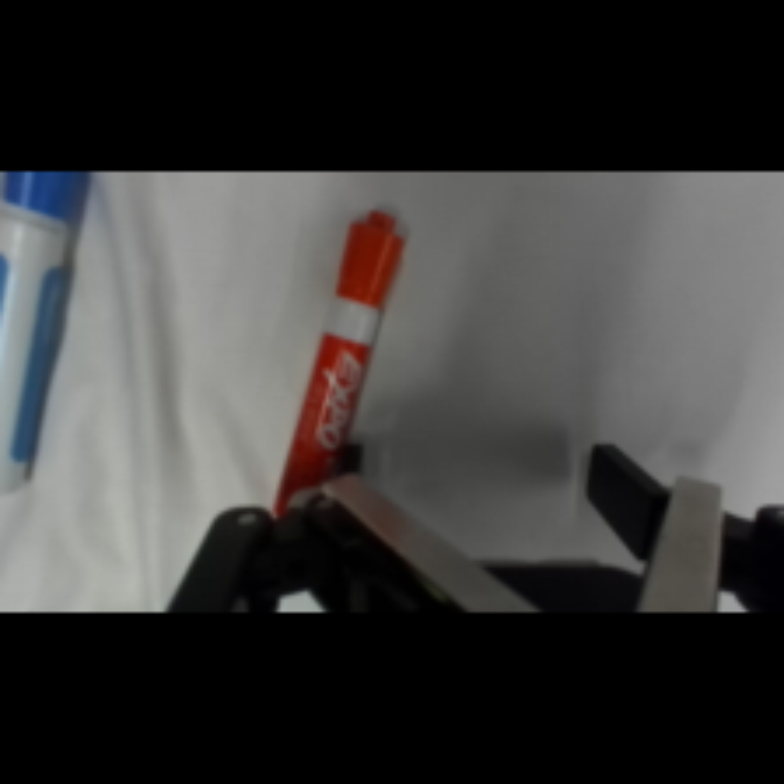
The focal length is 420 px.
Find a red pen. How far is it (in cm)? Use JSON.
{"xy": [372, 250], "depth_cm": 13.1}
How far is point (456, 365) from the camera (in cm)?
14.3
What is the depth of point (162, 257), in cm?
13.4
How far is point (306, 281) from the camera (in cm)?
13.7
